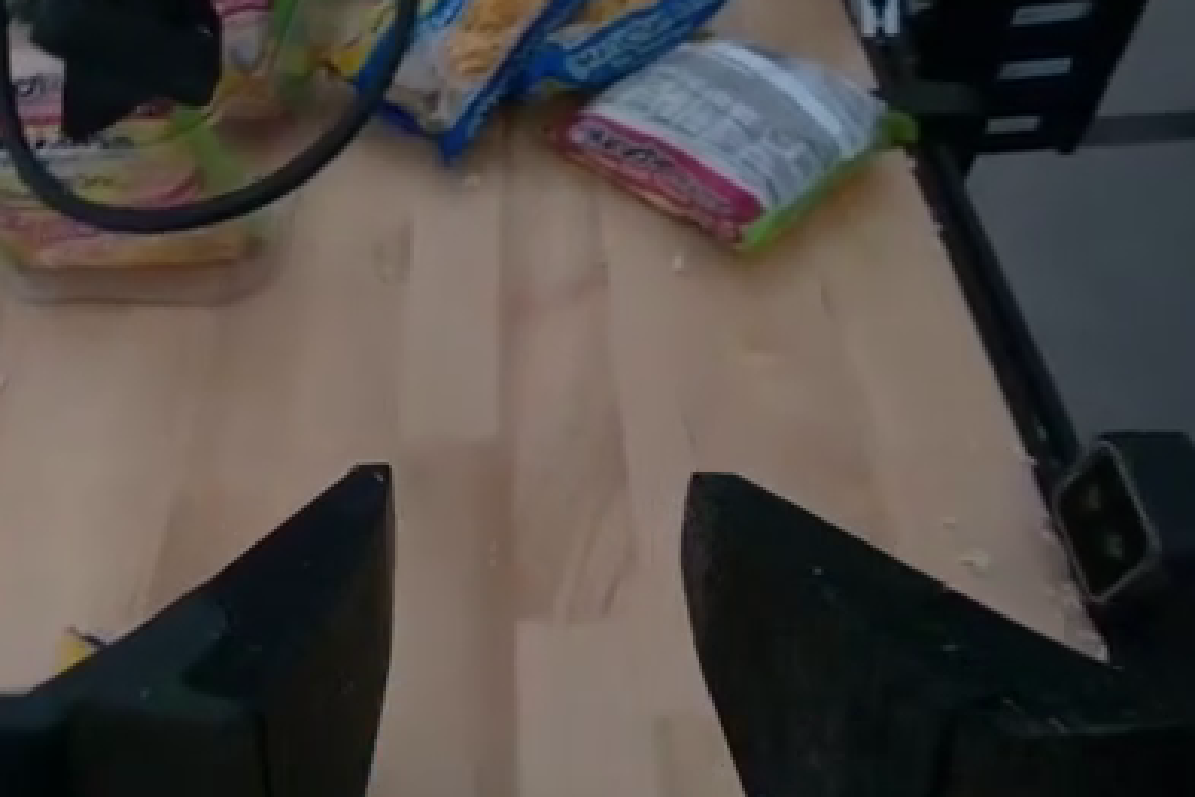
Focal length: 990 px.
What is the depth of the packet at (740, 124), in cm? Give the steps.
True span ~ 9.3 cm
Endpoints: (687, 220), (779, 55)
Span in pixels = sqrt((779 - 687)**2 + (220 - 55)**2) = 189 px
Distance = focal length * true span / span in pixels = 990 * 9.3 / 189 = 48.7 cm
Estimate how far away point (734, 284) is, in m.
0.443
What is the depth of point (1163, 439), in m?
0.314
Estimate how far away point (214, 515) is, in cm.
40.1
